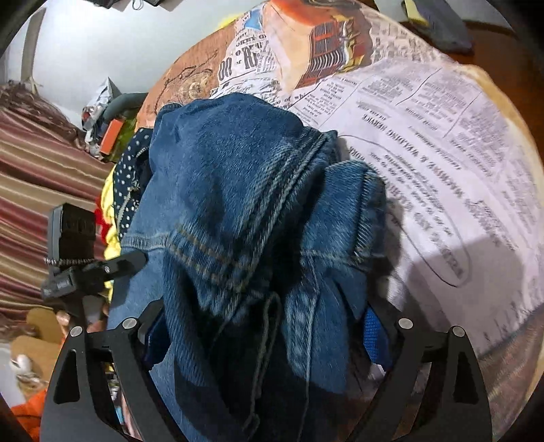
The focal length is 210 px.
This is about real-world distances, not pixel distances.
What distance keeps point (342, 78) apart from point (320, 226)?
0.578 ft

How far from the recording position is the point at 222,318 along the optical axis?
7.8cm

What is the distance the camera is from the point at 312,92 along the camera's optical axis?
17.3 centimetres

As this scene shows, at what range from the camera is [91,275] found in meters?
0.13

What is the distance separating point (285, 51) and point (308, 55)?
0.168ft

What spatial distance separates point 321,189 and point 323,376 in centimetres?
8.2

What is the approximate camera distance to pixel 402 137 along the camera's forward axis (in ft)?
0.35

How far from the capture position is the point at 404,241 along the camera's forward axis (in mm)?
94

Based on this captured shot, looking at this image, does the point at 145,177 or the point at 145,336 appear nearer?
the point at 145,336

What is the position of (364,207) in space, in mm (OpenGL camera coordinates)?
(40, 7, -78)

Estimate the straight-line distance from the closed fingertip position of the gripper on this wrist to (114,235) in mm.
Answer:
587

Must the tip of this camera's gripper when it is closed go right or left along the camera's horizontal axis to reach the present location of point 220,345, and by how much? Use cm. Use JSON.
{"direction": "left", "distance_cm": 2.0}

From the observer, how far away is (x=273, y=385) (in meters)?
0.08

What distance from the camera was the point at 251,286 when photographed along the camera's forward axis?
0.265 ft

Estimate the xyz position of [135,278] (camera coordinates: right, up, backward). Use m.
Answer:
(-0.114, -0.048, -0.155)

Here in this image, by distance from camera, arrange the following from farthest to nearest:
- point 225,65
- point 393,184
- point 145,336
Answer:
point 225,65
point 393,184
point 145,336

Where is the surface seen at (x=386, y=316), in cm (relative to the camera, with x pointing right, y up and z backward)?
(5.1, -3.8, -7.1)

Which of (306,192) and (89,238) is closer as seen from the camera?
(306,192)

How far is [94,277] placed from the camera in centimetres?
13.4

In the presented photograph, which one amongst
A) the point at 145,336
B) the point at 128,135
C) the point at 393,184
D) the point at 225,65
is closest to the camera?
the point at 145,336

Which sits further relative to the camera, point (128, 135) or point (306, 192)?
point (128, 135)

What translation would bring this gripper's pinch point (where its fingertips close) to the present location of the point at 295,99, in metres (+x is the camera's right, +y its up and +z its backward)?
(0.030, 0.163, -0.054)

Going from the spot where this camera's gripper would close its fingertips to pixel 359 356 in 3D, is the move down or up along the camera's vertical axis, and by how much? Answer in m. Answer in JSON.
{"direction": "down", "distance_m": 0.032}

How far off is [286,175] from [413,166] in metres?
0.08

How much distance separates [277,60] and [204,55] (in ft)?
1.10

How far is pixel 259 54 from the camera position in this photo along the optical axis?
0.29 meters

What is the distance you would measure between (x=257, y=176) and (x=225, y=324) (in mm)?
61
